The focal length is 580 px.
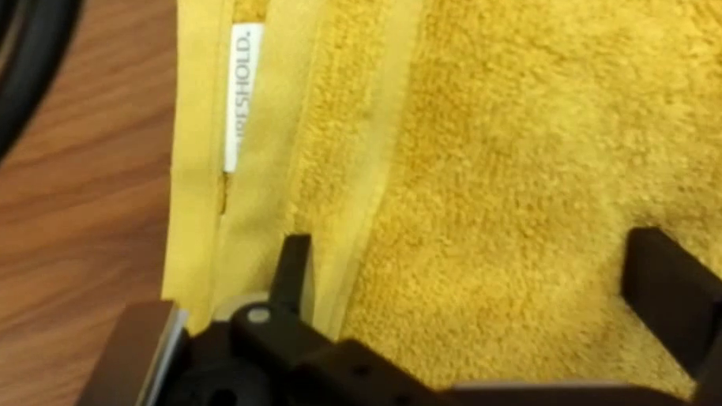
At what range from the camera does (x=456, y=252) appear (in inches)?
6.37

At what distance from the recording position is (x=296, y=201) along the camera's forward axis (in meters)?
0.16

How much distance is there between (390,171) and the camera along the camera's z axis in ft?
0.53

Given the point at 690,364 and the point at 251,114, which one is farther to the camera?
the point at 251,114

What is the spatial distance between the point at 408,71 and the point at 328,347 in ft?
0.28

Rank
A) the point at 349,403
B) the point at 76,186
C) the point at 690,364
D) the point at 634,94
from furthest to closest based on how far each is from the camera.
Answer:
1. the point at 76,186
2. the point at 634,94
3. the point at 690,364
4. the point at 349,403

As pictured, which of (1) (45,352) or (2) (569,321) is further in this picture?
(1) (45,352)

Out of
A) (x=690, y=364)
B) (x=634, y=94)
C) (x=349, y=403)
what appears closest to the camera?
(x=349, y=403)

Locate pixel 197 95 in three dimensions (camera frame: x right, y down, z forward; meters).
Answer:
(-0.048, -0.031, 0.169)

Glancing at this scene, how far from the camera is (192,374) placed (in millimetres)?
109

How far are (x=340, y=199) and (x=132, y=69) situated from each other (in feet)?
0.27

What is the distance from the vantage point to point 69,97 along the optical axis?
18.6 centimetres

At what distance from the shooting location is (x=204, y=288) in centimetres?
16.9

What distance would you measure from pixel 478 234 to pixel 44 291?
14.4cm

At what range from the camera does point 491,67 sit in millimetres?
155

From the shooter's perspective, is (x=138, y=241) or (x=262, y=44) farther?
(x=138, y=241)

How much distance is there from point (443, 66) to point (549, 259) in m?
0.06

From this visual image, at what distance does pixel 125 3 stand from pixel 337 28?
0.236ft

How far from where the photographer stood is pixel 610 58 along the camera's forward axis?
0.15 metres

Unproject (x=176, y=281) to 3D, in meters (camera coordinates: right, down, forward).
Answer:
(-0.054, 0.023, 0.171)

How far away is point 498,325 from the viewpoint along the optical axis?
0.527 ft

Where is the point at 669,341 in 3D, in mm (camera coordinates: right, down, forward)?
(74, 33, 139)

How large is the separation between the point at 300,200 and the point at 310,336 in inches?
2.34
